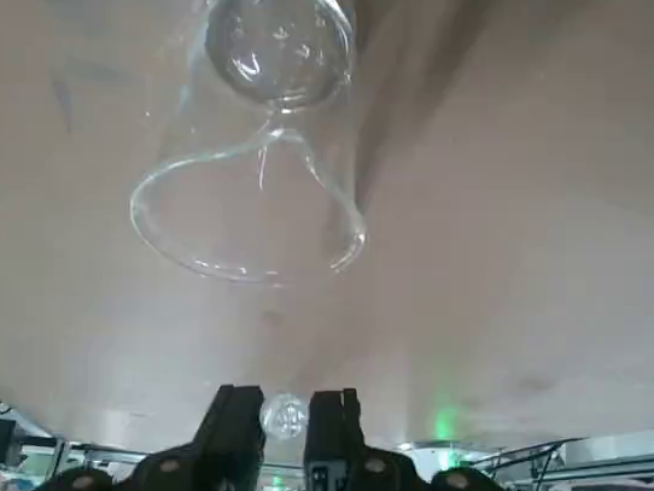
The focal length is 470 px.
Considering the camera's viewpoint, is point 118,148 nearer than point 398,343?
Yes

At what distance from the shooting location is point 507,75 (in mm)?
212

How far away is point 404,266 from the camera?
1.202ft

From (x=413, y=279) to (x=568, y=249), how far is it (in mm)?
116

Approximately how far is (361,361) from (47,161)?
0.414m

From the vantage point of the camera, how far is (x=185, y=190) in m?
0.296

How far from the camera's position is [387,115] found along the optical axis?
235 mm

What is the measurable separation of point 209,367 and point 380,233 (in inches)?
16.13

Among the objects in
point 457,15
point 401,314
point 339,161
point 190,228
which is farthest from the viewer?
point 401,314

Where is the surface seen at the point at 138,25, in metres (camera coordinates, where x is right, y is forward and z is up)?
(-0.080, 0.200, 0.094)

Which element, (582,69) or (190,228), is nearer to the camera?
(582,69)

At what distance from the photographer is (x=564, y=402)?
71.1cm

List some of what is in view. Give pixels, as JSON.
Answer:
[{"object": "beaker", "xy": [256, 150]}]

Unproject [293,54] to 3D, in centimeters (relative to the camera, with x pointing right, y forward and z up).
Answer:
(-1.5, 20.8, 8.4)

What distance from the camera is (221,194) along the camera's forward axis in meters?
0.299

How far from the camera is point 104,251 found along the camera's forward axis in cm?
37.0

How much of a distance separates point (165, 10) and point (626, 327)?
0.471 m

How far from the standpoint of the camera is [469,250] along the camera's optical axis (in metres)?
0.340
